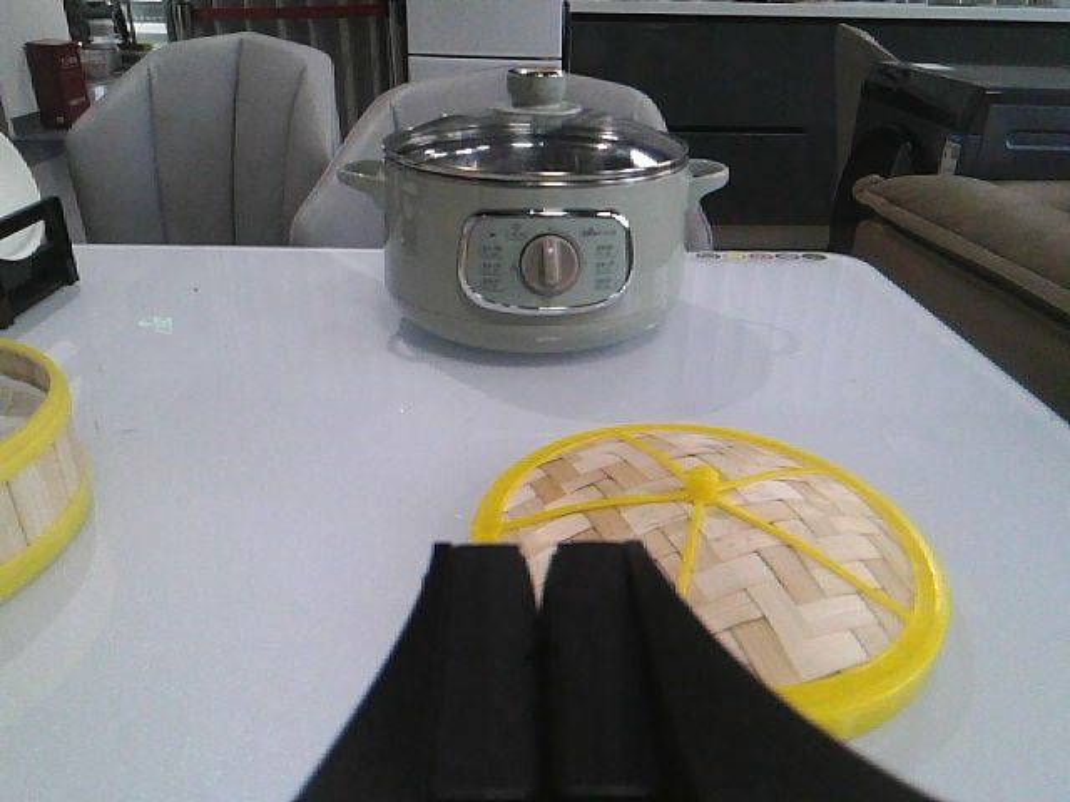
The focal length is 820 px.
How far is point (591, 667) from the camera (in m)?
0.088
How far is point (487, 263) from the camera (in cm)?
56.3
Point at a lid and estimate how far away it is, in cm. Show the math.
Location: (796, 563)
Edge pixels: (535, 453), (937, 650)
Size in the image = sqrt((937 - 535)**2 + (650 - 453)**2) = 448 px
Actual size ~ 21.4 cm
Distance from the camera = focal length * actual size / size in the image = 820 * 21.4 / 448 = 39.2 cm
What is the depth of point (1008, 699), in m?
0.336
